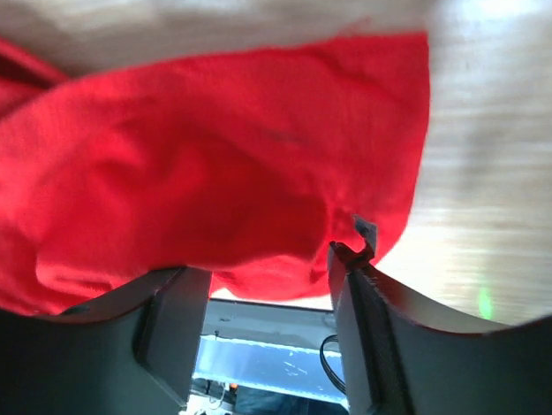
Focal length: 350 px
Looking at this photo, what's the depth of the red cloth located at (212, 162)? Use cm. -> roughly 11.9 cm
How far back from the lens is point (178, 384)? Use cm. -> roughly 10.3 cm
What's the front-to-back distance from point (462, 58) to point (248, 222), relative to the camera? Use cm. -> roughly 3.3 cm
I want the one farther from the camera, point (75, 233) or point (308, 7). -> point (75, 233)
